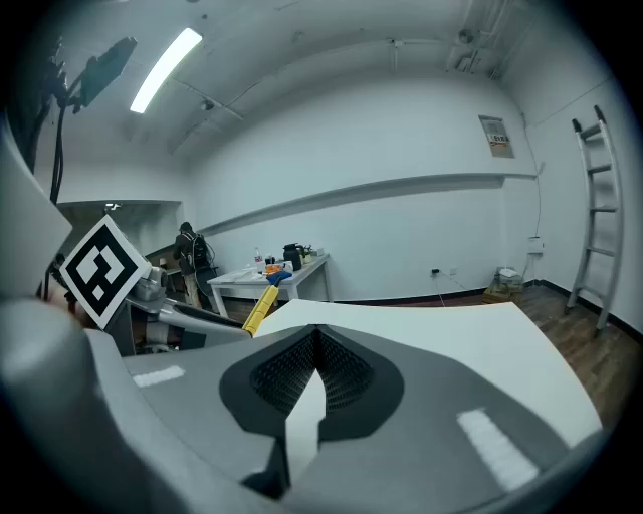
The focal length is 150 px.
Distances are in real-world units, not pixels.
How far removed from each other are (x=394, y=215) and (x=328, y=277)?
1.058m

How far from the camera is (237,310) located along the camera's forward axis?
2.102 metres

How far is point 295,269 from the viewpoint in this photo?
122.2cm

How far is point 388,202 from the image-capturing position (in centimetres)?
150.5

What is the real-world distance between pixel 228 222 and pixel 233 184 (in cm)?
61.9

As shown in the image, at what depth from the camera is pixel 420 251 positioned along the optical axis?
58.43 inches

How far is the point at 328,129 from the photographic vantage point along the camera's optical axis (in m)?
1.469

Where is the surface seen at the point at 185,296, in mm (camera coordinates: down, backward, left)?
(926, -2607, 2994)

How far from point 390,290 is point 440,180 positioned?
1353mm

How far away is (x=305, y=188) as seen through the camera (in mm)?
1706

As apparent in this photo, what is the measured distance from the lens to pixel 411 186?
1389 millimetres

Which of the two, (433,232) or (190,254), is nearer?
(433,232)

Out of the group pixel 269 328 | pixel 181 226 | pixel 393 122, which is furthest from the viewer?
pixel 181 226

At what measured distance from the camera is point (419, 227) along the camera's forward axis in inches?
56.89

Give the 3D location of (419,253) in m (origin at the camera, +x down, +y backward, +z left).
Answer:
(-0.012, -1.492, -1.068)

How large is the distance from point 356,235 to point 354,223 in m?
0.138

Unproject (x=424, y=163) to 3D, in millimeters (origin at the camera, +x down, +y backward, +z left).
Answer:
(-935, -1235, -1049)

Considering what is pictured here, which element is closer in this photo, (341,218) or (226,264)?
(341,218)

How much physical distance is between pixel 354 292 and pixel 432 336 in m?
1.567

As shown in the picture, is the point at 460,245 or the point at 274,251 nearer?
the point at 460,245

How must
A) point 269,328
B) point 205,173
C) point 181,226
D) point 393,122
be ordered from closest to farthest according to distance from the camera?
1. point 269,328
2. point 393,122
3. point 181,226
4. point 205,173

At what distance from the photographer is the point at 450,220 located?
131.1 cm

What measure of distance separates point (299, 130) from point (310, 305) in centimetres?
202.7
